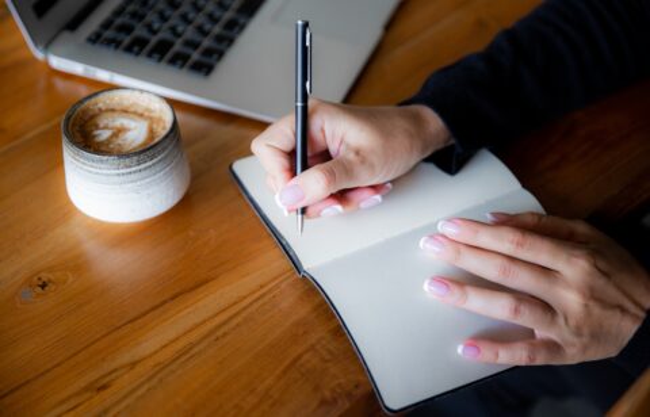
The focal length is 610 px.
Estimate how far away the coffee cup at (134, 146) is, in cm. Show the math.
Opposite edges: (125, 88), (125, 222)
True span ≈ 13.2 cm
Span in pixels = 222 − 88 = 134 px
Distance from the camera = focal length × true span ÷ span in pixels = 610 × 13.2 ÷ 134 = 60.1 cm
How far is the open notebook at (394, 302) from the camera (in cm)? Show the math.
Opposite edges: (253, 209), (543, 209)
True span ≈ 28.6 cm
Span in pixels = 543 − 253 = 290 px
Distance from the camera = focal length × true span ÷ span in pixels = 610 × 28.6 ÷ 290 = 60.2 cm
